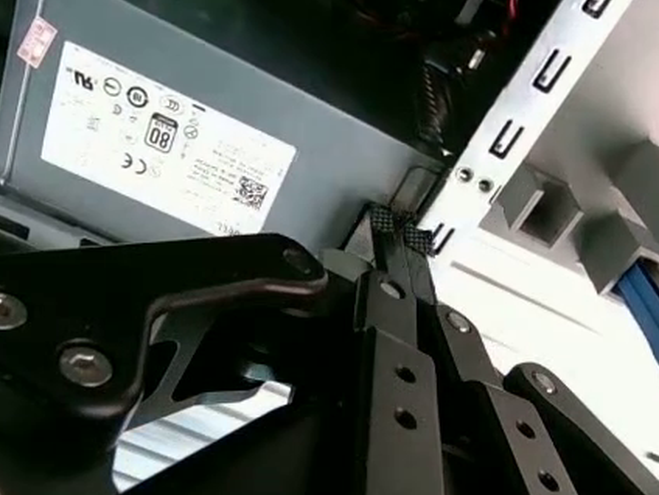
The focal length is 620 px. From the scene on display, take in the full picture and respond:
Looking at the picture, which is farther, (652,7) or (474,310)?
(474,310)

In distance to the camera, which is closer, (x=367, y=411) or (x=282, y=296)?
(x=367, y=411)

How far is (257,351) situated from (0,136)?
150 mm

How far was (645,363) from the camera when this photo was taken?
0.423m

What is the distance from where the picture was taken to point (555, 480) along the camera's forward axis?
82mm

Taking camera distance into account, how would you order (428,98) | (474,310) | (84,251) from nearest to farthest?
1. (84,251)
2. (428,98)
3. (474,310)

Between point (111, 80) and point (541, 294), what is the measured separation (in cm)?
30.5

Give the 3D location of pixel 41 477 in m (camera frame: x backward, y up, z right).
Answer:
(-0.067, -0.025, -0.032)

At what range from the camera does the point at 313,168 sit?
206 millimetres

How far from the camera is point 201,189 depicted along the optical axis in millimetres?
213

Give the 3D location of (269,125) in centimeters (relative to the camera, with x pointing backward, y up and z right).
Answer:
(-20.1, 3.9, -1.9)

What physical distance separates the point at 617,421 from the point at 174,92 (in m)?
0.410

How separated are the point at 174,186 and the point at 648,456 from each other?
1.438 feet

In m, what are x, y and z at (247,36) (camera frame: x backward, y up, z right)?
(-0.214, 0.071, -0.027)

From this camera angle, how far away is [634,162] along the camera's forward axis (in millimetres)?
345

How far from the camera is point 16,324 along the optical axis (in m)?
0.073

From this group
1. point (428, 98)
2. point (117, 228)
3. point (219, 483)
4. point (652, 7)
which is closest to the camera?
point (219, 483)

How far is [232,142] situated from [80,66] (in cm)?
5.1

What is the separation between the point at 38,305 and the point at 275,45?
16.2 cm

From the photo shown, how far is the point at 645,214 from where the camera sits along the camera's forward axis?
12.36 inches

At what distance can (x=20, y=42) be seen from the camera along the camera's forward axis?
195 mm

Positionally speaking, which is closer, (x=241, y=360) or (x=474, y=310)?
(x=241, y=360)

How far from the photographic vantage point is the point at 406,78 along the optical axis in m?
0.272
